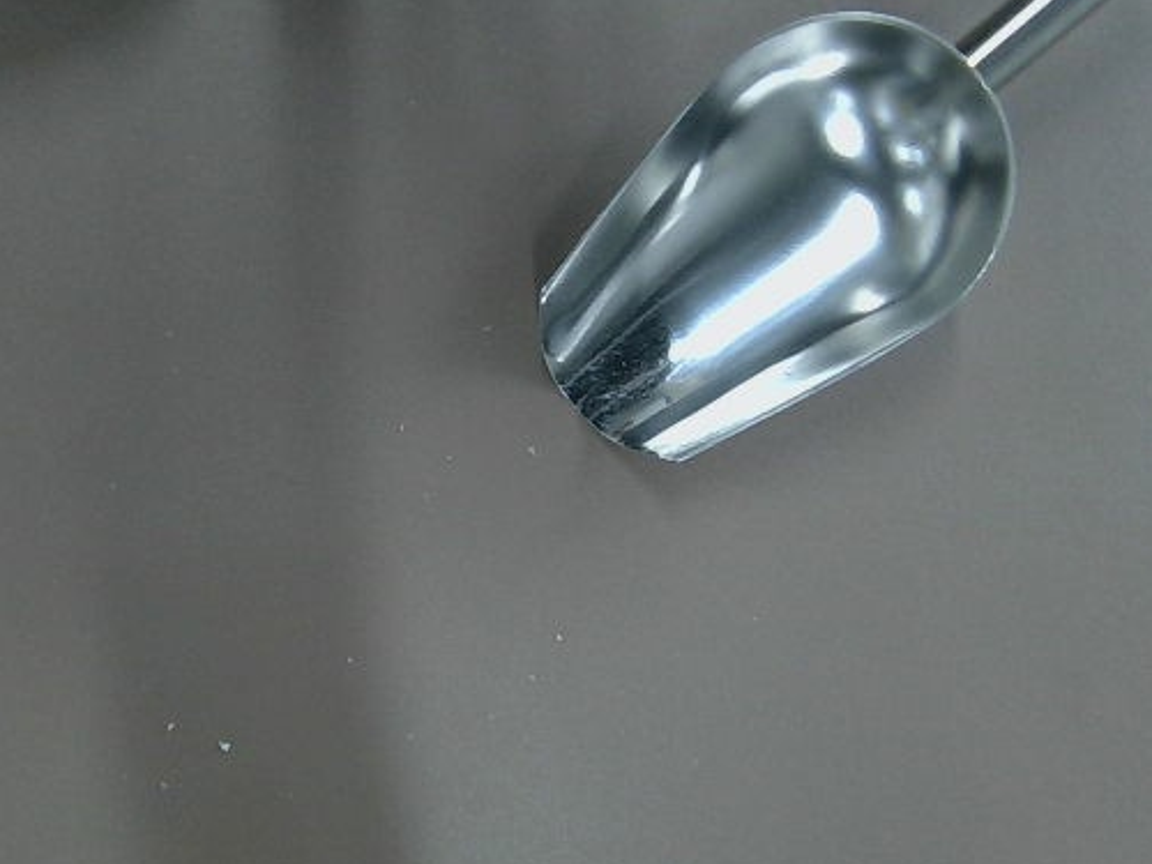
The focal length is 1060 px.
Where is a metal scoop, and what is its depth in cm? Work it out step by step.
Position in the image: (816, 208)
Edge pixels: (765, 41), (988, 264)
Size in pixels = √((988 - 765)² + (264 - 41)²) = 315 px
Actual size ≈ 9.4 cm
Distance = focal length × actual size / size in pixels = 1060 × 9.4 / 315 = 31.6 cm
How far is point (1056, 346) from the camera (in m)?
0.348
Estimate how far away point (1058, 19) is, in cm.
31.0
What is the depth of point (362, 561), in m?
0.355
